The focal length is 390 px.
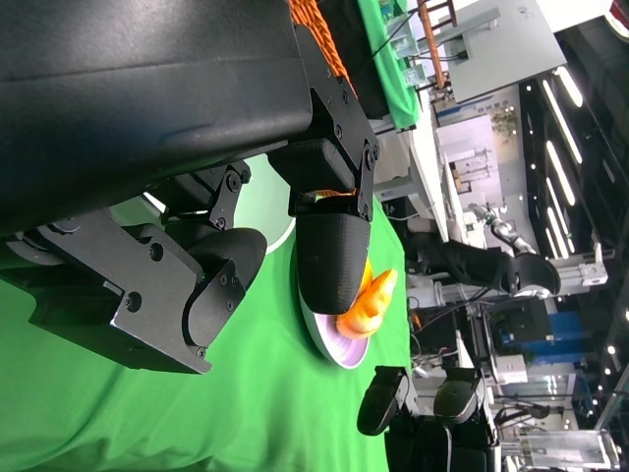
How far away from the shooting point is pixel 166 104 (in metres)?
0.060

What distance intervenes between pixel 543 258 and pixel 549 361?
11.192 ft

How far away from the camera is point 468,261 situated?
1.991 m

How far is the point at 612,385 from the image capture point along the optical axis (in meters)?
4.291

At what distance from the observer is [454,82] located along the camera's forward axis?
1.383m

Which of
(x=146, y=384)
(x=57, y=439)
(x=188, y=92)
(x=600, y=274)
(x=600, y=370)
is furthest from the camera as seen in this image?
(x=600, y=370)

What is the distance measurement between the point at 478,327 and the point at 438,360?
0.445 m

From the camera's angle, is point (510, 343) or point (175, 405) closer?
point (175, 405)

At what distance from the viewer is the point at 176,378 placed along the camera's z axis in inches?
10.47

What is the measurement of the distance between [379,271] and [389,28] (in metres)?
0.620

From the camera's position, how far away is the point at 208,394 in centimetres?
29.0

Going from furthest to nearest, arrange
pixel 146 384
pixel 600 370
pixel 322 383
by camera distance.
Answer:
pixel 600 370
pixel 322 383
pixel 146 384

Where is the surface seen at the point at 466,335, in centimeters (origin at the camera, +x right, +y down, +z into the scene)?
(123.8, 84.9, 332.1)

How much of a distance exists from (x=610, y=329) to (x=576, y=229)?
1.186 m

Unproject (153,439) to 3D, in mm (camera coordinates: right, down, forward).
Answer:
(-104, 125, 237)

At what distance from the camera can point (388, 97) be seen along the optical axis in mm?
1035

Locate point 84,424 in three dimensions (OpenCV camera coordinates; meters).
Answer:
(-0.125, 0.098, 0.201)

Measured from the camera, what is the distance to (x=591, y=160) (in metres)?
4.406

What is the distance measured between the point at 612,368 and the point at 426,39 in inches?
190.07

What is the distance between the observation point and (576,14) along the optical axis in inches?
62.30

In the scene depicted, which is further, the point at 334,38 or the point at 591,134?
the point at 591,134

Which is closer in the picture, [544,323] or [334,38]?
[334,38]

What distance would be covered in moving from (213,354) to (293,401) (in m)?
0.127
